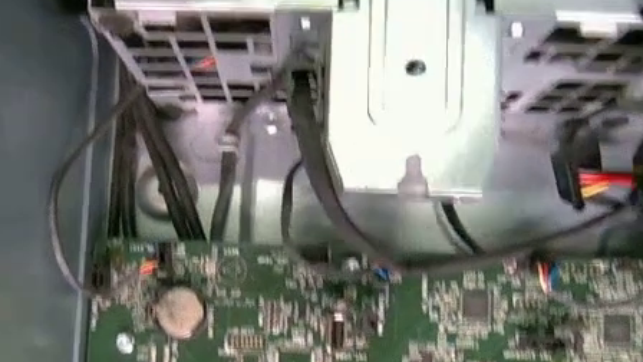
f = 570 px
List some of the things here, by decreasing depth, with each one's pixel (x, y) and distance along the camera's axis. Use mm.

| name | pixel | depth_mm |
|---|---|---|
| black cable | [448, 211] | 241 |
| black cable | [132, 95] | 235 |
| black cable connector | [579, 148] | 196 |
| black cable | [313, 154] | 168 |

